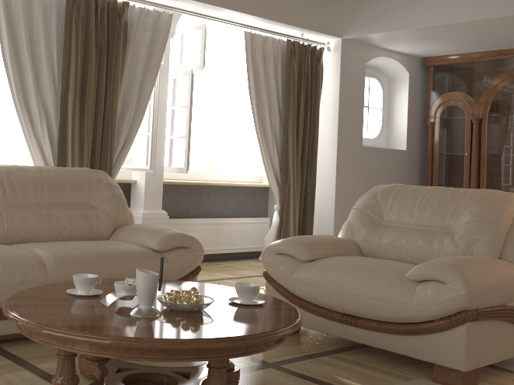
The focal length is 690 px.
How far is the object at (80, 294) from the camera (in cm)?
284.6
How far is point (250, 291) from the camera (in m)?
2.796
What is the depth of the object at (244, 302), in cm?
283.4
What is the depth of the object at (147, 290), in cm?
252.8
